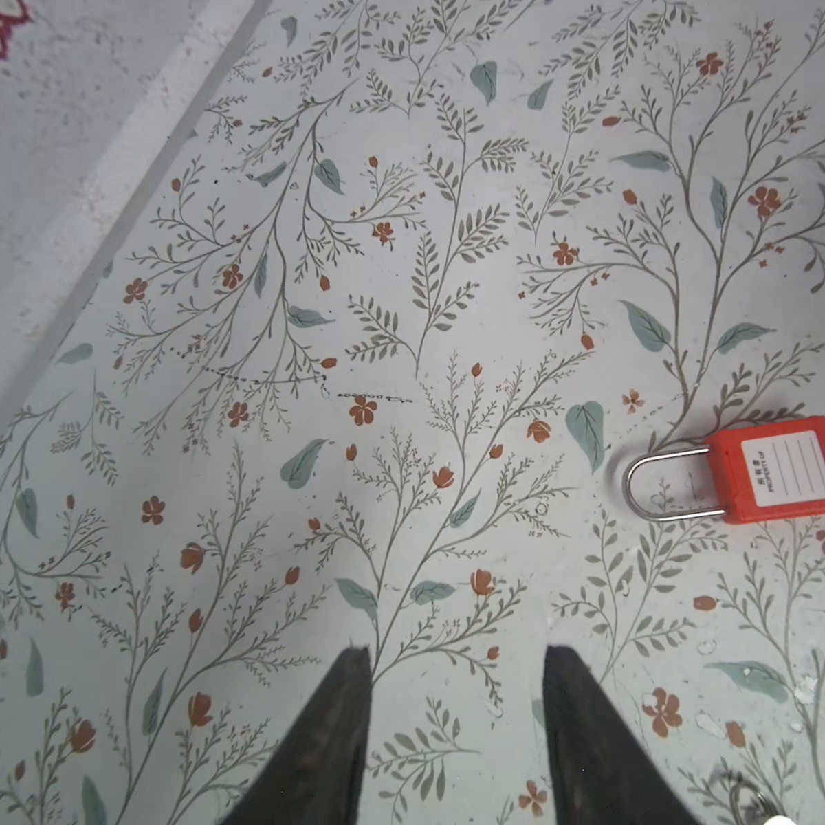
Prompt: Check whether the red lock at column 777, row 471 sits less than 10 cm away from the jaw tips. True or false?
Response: false

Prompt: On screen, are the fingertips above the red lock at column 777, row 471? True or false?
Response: false

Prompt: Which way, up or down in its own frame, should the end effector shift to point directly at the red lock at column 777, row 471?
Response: down

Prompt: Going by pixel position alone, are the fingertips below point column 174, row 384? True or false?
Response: true

